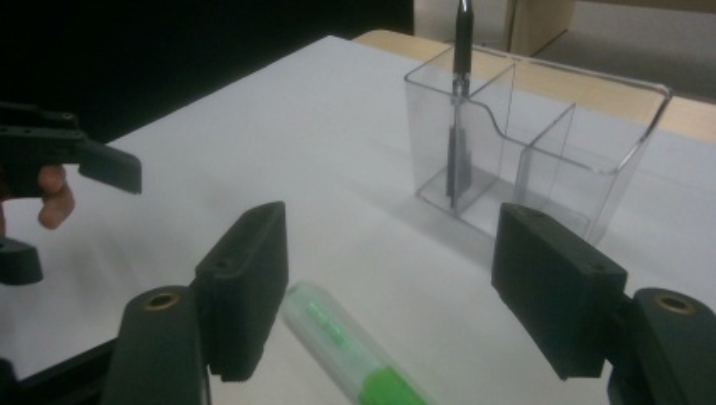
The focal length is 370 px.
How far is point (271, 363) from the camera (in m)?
0.218
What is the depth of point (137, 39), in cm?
94.0
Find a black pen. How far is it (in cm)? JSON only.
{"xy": [458, 154], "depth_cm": 23.1}
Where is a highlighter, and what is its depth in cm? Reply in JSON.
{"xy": [357, 363], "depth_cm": 19.6}
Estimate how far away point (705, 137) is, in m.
0.324
